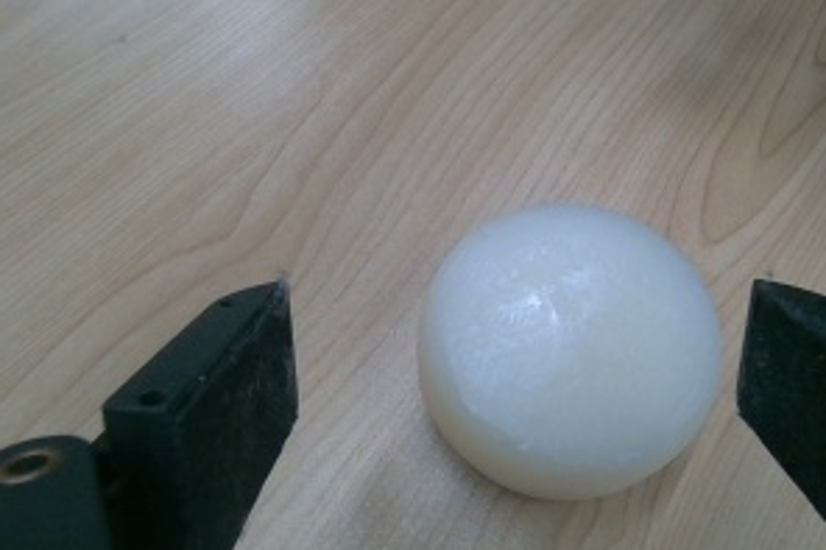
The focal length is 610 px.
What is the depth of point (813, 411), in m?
0.080
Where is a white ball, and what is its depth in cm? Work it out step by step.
Location: (570, 336)
Edges: (419, 353), (718, 353)
Span in pixels = 718 - 419 = 299 px
True span ≈ 6.2 cm
Distance = focal length × true span / span in pixels = 610 × 6.2 / 299 = 12.6 cm
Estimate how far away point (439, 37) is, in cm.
21.8
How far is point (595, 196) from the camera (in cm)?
18.3
